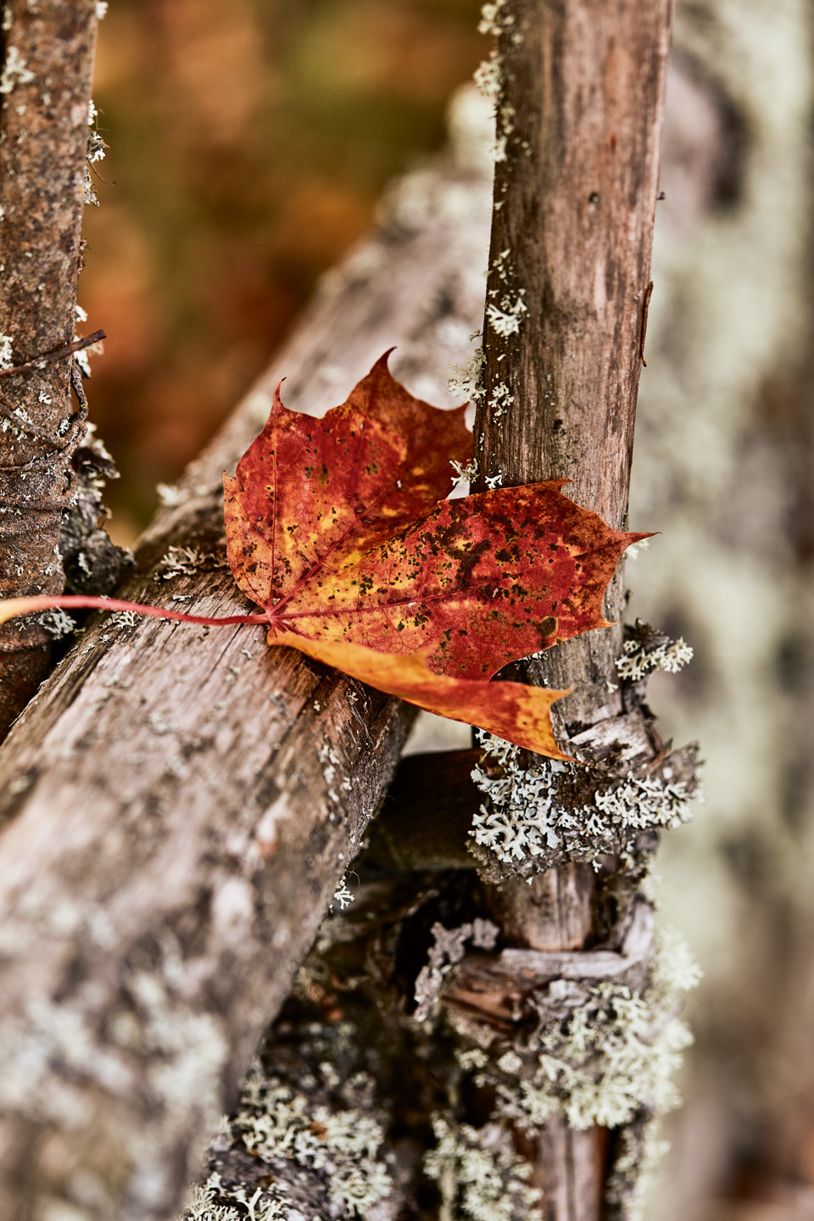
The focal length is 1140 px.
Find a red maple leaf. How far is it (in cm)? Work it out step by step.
Location: (414, 555)
Edges: (246, 457), (557, 640)
Size in the image = sqrt((557 - 246)^2 + (640 - 457)^2) = 361 px
True size: about 9.5 cm
Depth = focal length * true size / size in the image = 1140 * 9.5 / 361 = 30.0 cm
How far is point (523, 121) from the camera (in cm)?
26.2
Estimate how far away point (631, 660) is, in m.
0.322
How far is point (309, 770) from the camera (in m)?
0.279
